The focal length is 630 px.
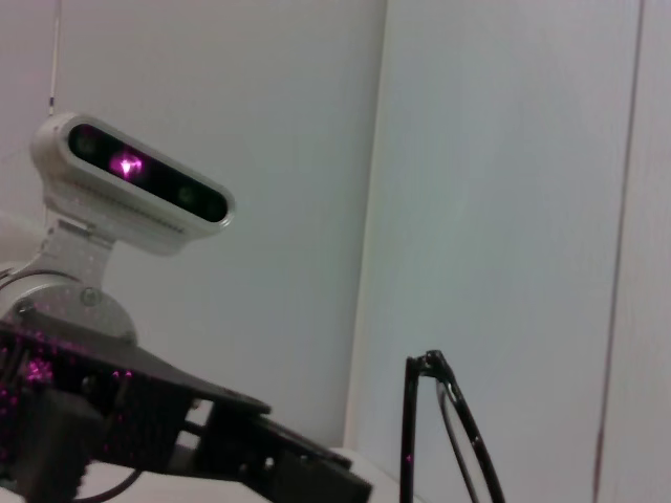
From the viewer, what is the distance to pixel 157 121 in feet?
2.25

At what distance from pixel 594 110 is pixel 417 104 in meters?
0.25

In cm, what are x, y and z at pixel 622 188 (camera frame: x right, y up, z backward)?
(21.5, 5.0, -49.2)

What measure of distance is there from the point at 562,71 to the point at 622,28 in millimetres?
60

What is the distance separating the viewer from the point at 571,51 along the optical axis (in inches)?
21.36

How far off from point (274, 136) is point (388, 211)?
164 millimetres

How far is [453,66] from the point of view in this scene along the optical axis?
2.227 ft

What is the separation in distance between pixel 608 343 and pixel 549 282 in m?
0.08

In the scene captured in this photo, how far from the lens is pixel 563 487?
51.7 cm

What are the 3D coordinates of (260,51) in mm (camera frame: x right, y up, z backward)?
(-94, 230, -729)

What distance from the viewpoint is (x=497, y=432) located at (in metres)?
0.58

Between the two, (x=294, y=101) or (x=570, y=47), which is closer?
(x=570, y=47)

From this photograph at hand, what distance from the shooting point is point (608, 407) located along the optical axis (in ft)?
1.60

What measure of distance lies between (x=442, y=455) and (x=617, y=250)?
285 millimetres

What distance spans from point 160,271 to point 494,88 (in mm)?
401

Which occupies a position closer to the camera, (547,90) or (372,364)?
(547,90)

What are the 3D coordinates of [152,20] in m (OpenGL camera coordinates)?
(-0.199, 0.244, -0.671)

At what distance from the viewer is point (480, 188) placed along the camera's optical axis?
24.80 inches

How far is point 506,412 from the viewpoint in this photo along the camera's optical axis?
0.58m

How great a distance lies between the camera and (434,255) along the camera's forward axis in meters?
0.69

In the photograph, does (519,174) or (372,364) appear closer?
(519,174)
